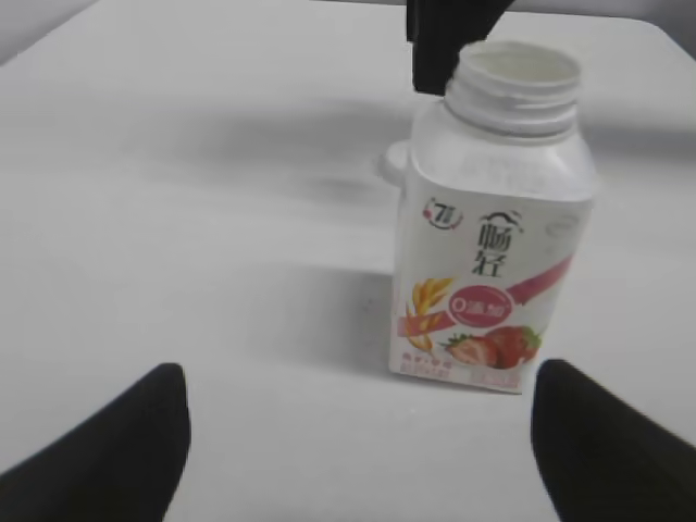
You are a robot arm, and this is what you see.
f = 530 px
- L/R offset from the jaws to the bottle (inches): right by 2
- approach-axis distance from the fingertips to the bottle (inches): 3
